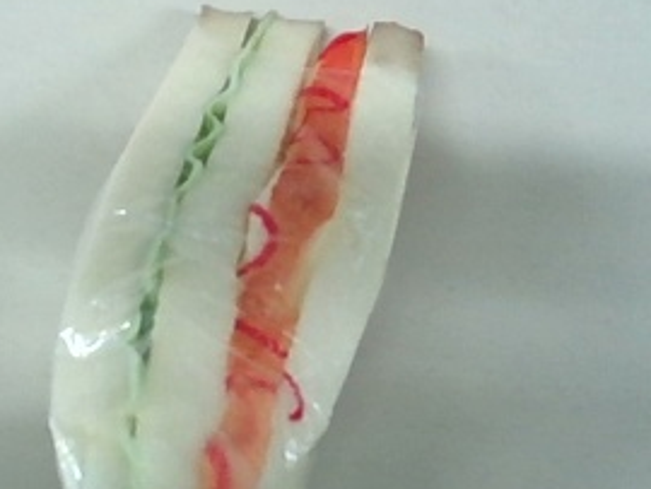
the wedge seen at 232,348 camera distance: 13 cm.
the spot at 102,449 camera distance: 13 cm.
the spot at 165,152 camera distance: 15 cm.
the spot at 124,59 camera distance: 21 cm.
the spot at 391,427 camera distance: 24 cm.
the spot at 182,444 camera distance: 13 cm.
